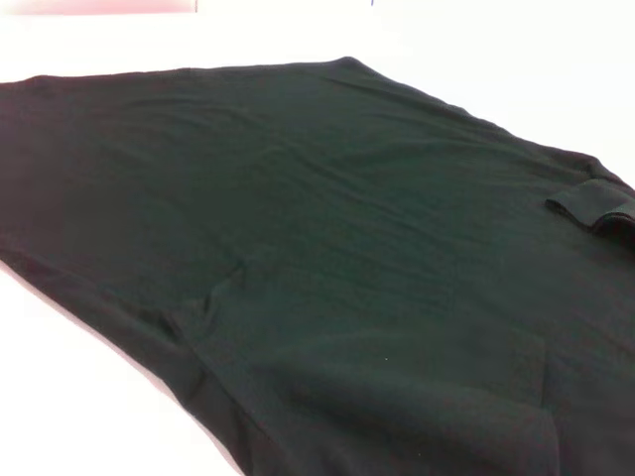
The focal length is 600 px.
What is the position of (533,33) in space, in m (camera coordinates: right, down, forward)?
(0.384, -0.360, 1.053)

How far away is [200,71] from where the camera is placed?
71.2 centimetres

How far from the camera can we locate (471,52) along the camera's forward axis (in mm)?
982

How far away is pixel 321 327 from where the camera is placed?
0.329 m

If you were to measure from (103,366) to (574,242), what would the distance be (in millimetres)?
340

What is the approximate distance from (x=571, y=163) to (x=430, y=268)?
260 mm

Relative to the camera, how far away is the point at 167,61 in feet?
2.428

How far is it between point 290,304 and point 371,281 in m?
0.060

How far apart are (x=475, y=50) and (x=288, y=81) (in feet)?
1.393

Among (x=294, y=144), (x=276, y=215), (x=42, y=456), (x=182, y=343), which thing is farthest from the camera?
(x=294, y=144)

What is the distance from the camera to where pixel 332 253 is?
0.399 metres

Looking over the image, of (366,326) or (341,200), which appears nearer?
(366,326)

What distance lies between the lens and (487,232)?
449 millimetres

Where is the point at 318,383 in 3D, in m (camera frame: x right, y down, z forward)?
(0.004, 0.068, 0.290)

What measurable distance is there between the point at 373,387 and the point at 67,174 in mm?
291

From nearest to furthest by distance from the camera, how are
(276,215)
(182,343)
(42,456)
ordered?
(42,456)
(182,343)
(276,215)

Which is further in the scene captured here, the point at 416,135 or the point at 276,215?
the point at 416,135

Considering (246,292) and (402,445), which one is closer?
(402,445)

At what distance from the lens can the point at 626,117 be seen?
0.761 m

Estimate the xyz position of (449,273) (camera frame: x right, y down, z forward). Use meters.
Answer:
(0.091, 0.021, 0.394)

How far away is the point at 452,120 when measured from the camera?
2.196 ft

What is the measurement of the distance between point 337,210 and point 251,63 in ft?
1.288

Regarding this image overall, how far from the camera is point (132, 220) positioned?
16.02 inches
